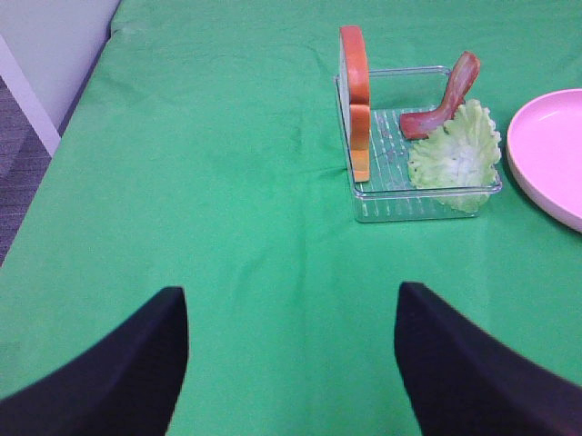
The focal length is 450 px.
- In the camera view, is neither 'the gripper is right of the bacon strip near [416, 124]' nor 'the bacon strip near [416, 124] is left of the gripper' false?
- No
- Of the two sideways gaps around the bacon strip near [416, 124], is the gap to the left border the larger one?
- Yes
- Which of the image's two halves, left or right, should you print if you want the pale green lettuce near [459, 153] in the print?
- Right
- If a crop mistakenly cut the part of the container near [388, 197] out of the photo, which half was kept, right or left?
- Left
